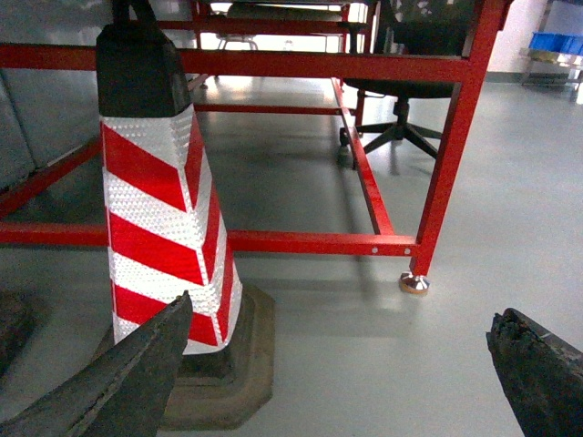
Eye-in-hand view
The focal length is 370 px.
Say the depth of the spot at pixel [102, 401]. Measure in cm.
about 6.5 cm
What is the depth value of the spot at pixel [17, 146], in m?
about 1.262 m
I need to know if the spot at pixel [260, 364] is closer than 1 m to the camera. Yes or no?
yes
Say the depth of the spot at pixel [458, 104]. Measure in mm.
about 708 mm
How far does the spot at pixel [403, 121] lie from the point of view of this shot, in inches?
about 68.4 in
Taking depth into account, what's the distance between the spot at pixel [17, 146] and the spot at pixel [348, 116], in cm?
about 144.0 cm
